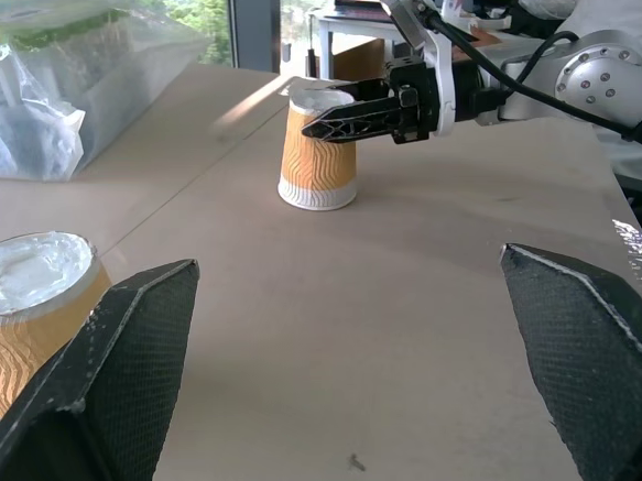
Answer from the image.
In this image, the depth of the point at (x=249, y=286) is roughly 0.296 m.
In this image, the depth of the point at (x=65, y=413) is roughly 0.055 m.
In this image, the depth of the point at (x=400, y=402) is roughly 0.228 m.
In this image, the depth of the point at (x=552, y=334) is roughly 0.082 m.
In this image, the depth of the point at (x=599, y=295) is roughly 0.070 m.
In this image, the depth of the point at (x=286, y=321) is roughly 0.270 m.
